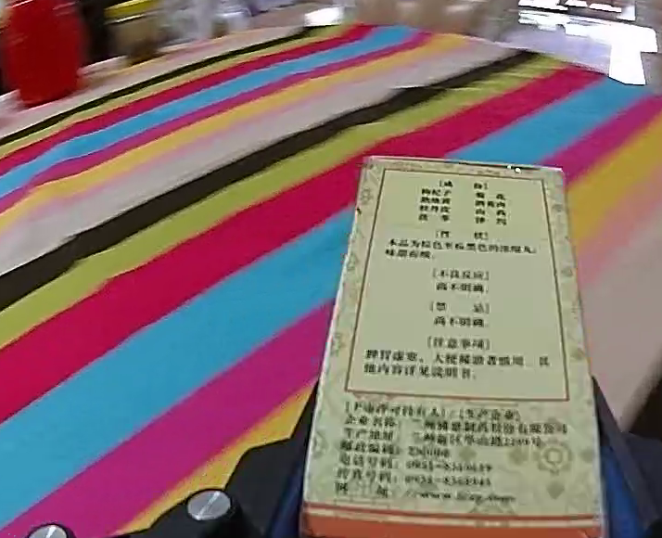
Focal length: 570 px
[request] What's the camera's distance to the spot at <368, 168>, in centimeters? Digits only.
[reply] 14.0
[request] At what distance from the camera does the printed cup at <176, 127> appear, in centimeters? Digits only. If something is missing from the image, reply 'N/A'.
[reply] N/A
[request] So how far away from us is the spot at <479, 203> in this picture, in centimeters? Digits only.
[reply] 12.8
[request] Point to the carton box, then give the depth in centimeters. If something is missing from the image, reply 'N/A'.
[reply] <460, 351>, 10.3 cm
